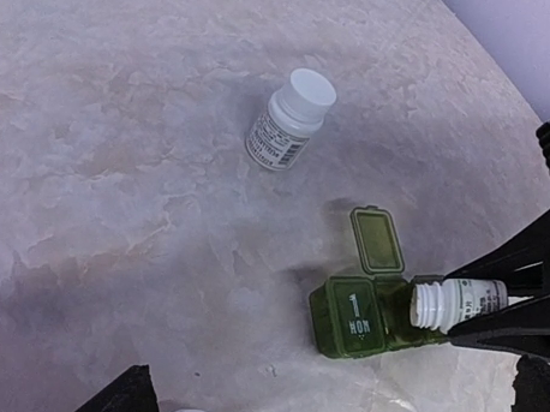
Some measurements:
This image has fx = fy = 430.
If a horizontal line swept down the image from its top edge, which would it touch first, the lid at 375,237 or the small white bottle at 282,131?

the small white bottle

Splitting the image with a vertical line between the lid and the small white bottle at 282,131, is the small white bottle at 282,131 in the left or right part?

left

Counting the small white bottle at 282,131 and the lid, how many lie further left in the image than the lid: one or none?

one

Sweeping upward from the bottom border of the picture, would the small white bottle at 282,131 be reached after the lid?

yes

